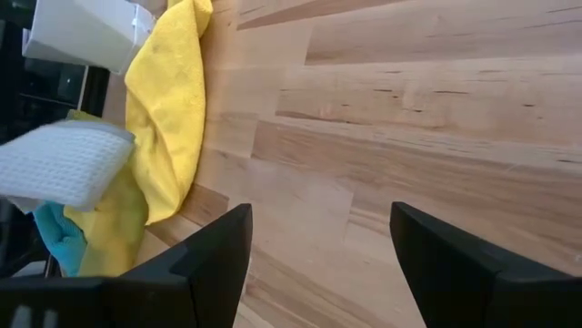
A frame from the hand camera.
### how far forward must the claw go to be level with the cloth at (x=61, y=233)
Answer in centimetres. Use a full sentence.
The along-axis distance from the fingertips to the cloth at (x=61, y=233) works out to 22.2 centimetres.

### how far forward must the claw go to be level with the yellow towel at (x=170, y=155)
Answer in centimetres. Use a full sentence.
The along-axis distance from the fingertips to the yellow towel at (x=170, y=155) works out to 22.6 centimetres.

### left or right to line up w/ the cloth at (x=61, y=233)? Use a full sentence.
To center on the cloth at (x=61, y=233), the arm must translate left.

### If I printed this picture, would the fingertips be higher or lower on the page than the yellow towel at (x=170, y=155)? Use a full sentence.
In the picture, the fingertips appear lower than the yellow towel at (x=170, y=155).

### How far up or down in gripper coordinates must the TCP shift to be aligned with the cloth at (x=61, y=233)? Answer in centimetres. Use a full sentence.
The up/down move of the end effector in its own frame that lines it up with the cloth at (x=61, y=233) is 15.6 centimetres down.

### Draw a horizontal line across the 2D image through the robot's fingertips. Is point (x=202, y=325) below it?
Yes.

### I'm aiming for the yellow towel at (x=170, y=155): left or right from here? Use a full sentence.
To grasp the yellow towel at (x=170, y=155), the jaws have to slide left.

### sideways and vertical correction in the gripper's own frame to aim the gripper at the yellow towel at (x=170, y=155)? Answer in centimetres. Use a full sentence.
To line the gripper up with the yellow towel at (x=170, y=155) in its own frame, it should move 15.5 centimetres to the left and 5.2 centimetres down.

